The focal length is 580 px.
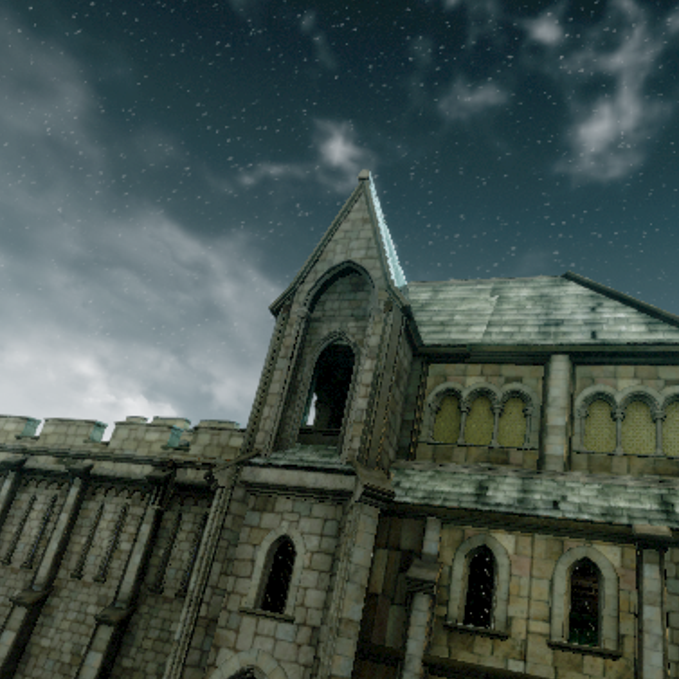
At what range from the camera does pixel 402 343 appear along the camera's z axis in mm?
17416

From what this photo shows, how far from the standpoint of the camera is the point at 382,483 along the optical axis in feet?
45.6

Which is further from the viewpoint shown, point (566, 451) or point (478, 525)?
point (566, 451)

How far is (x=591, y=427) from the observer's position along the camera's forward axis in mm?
28718

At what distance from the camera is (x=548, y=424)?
1579 cm

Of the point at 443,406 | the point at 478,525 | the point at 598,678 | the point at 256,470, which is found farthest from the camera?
the point at 443,406

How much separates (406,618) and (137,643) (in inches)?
336

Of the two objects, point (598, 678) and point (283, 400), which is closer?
point (598, 678)

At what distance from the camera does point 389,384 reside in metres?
15.8

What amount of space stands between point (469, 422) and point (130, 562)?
2092 cm

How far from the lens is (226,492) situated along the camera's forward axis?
49.1ft

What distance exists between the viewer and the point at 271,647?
12.8m

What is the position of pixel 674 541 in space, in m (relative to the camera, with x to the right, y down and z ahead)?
(7.37, 4.47, 12.14)

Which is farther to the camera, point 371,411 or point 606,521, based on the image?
point 371,411

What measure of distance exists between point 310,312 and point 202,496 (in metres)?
6.85

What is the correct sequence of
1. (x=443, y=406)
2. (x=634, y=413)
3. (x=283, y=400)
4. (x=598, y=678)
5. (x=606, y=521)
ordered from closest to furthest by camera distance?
(x=598, y=678), (x=606, y=521), (x=283, y=400), (x=634, y=413), (x=443, y=406)

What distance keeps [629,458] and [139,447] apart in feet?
50.7

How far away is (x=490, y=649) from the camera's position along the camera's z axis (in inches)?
478

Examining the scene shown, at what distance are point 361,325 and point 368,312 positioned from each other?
53 cm

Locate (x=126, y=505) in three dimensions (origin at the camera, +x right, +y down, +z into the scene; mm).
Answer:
(-7195, 5682, 18938)

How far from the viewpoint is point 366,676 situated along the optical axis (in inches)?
496

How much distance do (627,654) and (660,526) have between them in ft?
9.31

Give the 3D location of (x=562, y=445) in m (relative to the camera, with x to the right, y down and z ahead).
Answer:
(6.05, 2.95, 15.33)
